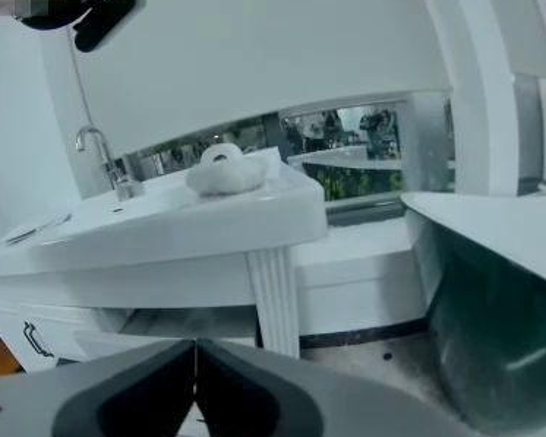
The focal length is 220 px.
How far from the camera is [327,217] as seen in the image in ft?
3.435

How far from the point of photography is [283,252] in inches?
9.53

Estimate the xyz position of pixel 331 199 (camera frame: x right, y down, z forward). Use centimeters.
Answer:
(41.3, -13.2, 161.0)

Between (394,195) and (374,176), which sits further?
(374,176)

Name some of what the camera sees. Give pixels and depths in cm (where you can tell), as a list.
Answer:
- pulled-out drawer [166, 326]
- white sink [166, 222]: 18.6 cm

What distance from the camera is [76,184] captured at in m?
0.626

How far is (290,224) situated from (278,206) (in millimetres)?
18

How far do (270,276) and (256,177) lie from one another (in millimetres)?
183

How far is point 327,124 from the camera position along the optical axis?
137.8 centimetres

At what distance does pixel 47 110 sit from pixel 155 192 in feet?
1.987

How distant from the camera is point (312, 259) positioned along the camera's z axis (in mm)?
803

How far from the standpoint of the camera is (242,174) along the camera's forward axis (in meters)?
0.364

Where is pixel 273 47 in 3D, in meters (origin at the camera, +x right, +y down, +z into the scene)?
(0.037, -0.600, 0.691)

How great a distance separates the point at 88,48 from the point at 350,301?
959 millimetres

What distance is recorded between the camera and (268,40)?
68.1 centimetres

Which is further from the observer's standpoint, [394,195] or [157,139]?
[394,195]

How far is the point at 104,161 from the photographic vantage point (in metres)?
0.779

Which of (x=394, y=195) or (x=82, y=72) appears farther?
(x=394, y=195)
